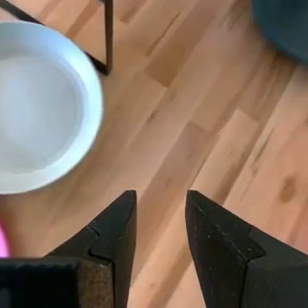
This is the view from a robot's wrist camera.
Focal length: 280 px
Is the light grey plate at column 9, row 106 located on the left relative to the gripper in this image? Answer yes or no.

yes

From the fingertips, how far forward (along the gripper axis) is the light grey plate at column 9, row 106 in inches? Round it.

In the gripper's forward direction, the gap from the tips to the light grey plate at column 9, row 106 measures 9 inches.

